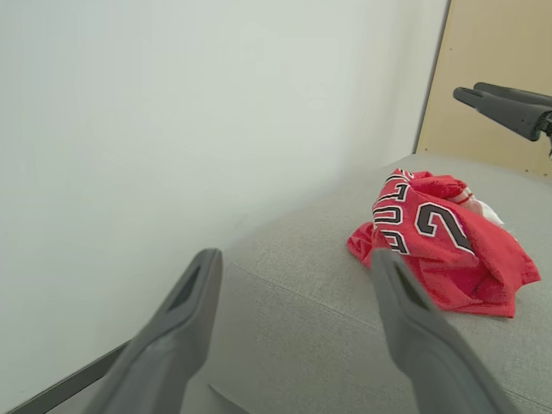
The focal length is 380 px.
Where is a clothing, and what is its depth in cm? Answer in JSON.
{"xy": [443, 240], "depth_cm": 42.4}
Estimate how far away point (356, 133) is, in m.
1.435
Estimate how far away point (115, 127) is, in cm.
63.6
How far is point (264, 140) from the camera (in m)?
0.984
